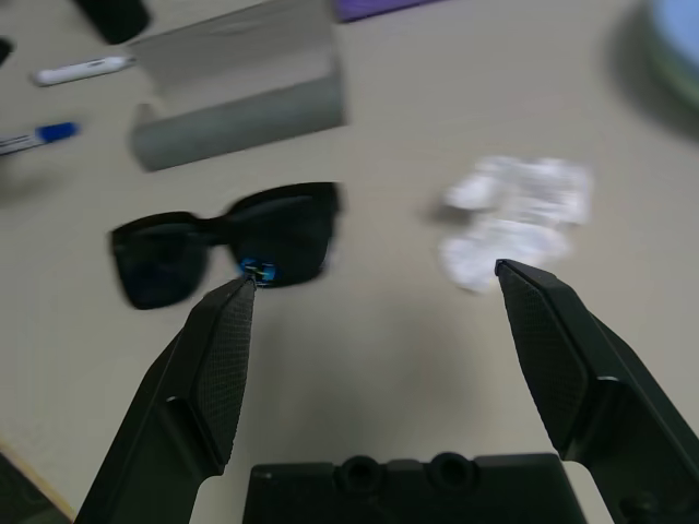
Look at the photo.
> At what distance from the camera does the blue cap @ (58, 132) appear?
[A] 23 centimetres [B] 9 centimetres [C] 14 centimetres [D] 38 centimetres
[D]
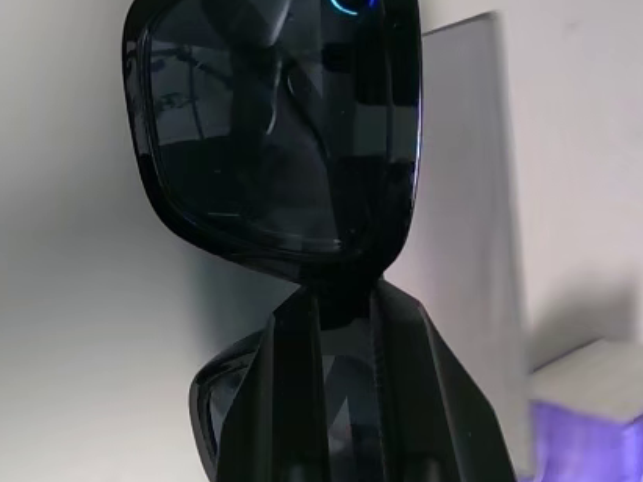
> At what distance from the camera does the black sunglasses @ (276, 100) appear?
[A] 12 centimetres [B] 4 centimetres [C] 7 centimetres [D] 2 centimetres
[A]
